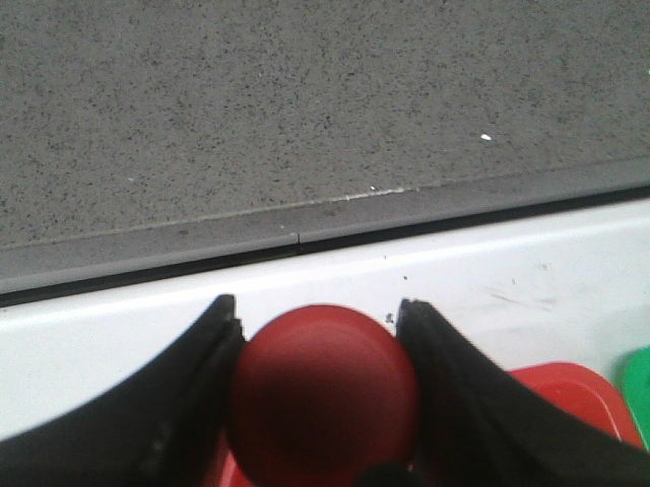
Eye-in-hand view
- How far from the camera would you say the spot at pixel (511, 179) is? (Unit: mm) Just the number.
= 324
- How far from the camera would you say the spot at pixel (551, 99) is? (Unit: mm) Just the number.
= 347
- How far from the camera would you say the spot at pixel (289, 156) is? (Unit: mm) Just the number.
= 320
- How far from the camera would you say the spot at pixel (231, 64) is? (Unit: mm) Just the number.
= 354
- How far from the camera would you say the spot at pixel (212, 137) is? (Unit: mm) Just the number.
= 325
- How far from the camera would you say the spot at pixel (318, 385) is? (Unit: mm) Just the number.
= 97
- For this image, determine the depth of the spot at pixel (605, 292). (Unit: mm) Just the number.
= 381
